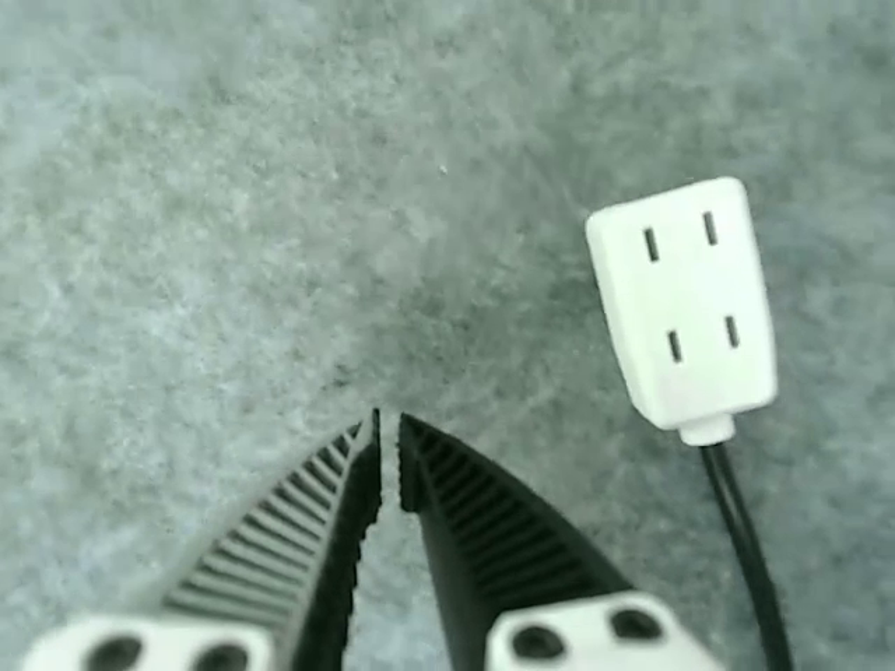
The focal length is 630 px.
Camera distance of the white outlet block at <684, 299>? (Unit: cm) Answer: 11.9
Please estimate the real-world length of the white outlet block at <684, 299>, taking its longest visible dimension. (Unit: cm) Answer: 5.1
